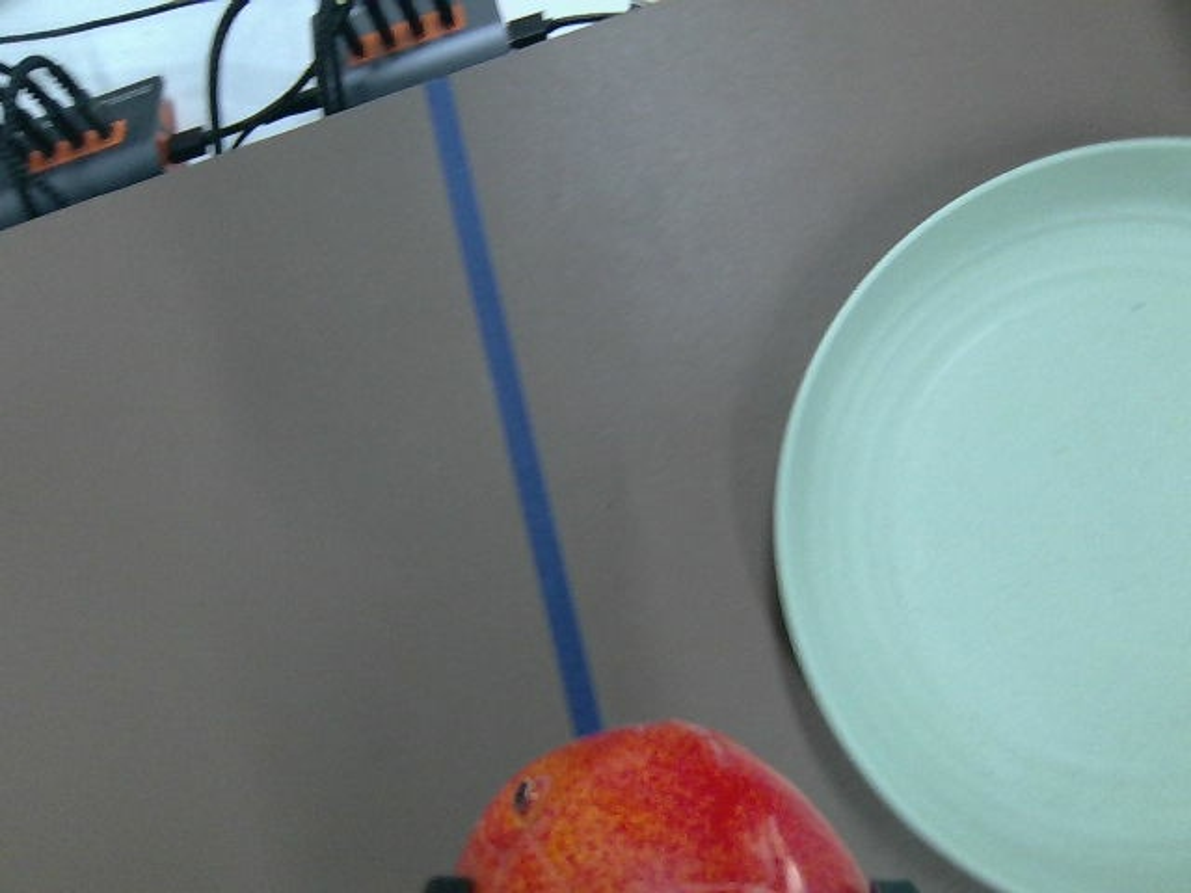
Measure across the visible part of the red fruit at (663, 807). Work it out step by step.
Real span ≈ 5.7 cm
Opposite edges: (488, 807), (814, 807)
Span in pixels = 814 − 488 = 326 px
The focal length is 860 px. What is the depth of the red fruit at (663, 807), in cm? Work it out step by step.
Distance from the camera = focal length × real span ÷ span in pixels = 860 × 5.7 ÷ 326 = 15.0 cm
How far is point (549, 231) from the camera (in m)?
0.316
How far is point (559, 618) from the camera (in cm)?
29.9
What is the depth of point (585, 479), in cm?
30.4
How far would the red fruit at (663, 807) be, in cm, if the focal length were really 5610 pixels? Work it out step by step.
Distance from the camera = focal length × real span ÷ span in pixels = 5610 × 5.7 ÷ 326 = 98.1 cm
